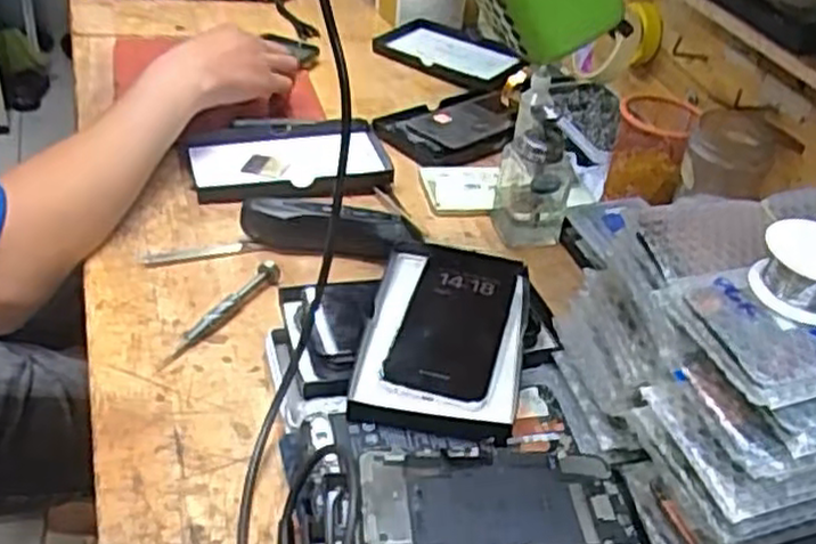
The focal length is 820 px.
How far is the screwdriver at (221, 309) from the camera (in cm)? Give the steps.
Edge pixels: (160, 369), (277, 264)
Actual span parallel to the image plane ≈ 11.5 cm
Span in the image = √((277 - 160)² + (369 - 264)²) = 157 px
Depth = focal length · actual span / span in the image = 820 · 11.5 / 157 = 60.1 cm
